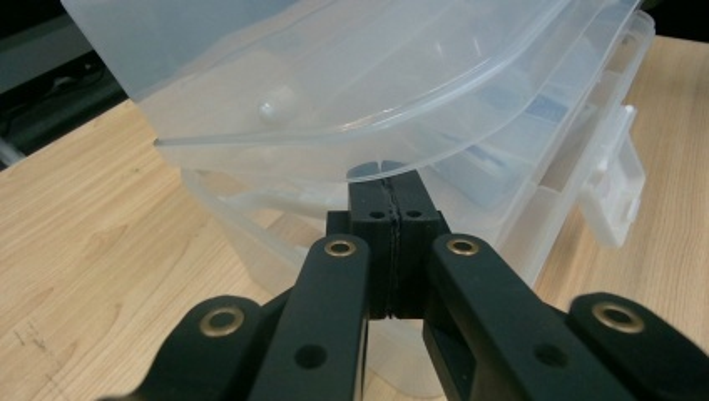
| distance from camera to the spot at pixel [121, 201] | 12.9 inches |
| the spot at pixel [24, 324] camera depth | 9.9 inches |
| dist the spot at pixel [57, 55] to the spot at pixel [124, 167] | 64.1 inches |
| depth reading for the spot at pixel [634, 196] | 8.7 inches |
